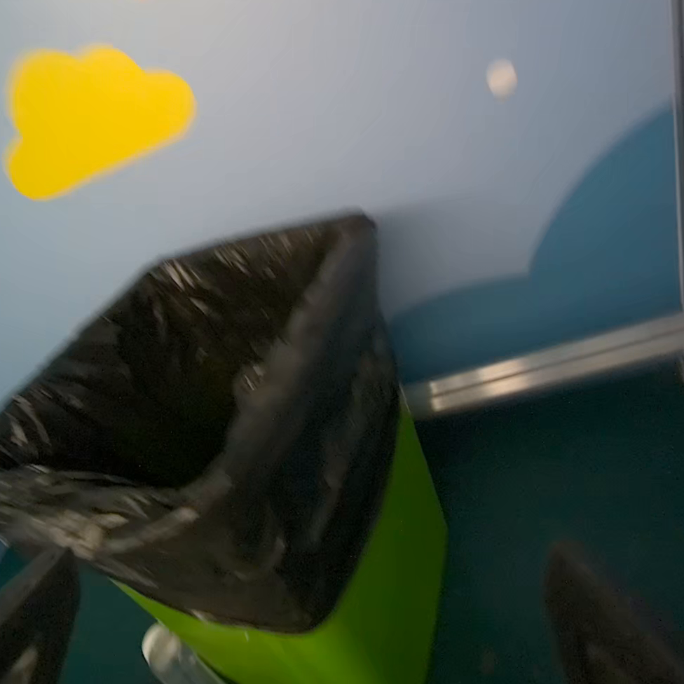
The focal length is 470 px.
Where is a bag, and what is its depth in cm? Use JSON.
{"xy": [219, 483], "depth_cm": 24.4}
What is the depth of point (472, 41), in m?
0.447
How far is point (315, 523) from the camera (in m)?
0.304
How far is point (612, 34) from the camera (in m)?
0.432
